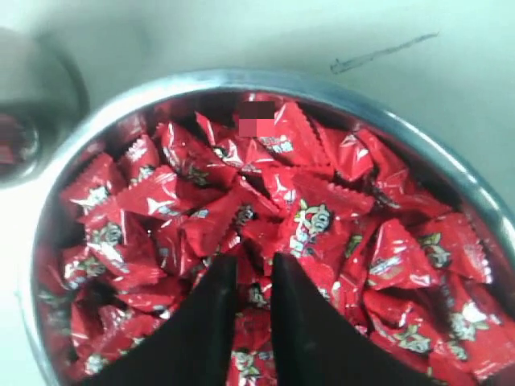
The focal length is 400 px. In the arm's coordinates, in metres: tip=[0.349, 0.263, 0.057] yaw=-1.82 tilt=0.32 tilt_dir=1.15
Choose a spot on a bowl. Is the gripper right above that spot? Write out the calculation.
Bowl: pixel (213, 90)
Spot straight below the gripper: (285, 227)
Gap right in the image ≈ -0.029 m
Gap up in the image ≈ 0.053 m
Image right, in the arm's axes = (cos(yaw), sin(yaw)) = (cos(-1.82), sin(-1.82)) = (-0.247, -0.969)
Image up, in the arm's axes = (-sin(yaw), cos(yaw)) = (0.969, -0.247)
Move = gap right * image right + gap up * image up = -0.029 * (-0.247, -0.969) + 0.053 * (0.969, -0.247) = (0.059, 0.015) m
Goal = tip + move = (0.349, 0.263) + (0.059, 0.015) = (0.408, 0.278) m
Distance to move = sqrt(0.059^2 + 0.015^2) = 0.061 m
Lined up (within 0.02 m)? 0.061 >= 0.02, so no
